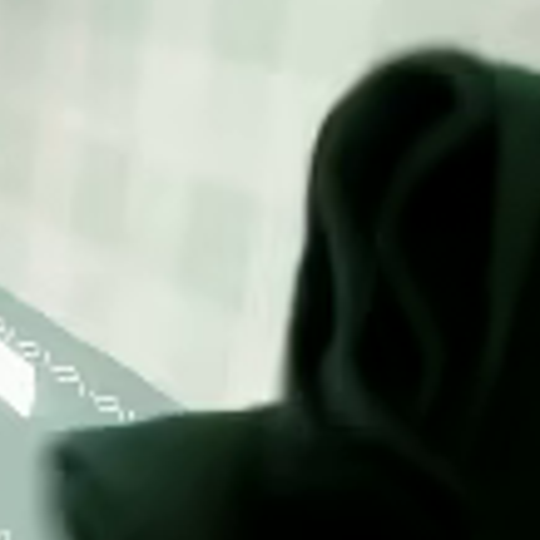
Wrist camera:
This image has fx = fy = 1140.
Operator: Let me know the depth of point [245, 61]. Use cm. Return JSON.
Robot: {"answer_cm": 36.0}
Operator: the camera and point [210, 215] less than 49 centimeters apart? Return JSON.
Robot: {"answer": true}
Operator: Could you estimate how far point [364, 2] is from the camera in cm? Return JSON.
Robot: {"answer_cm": 31.7}
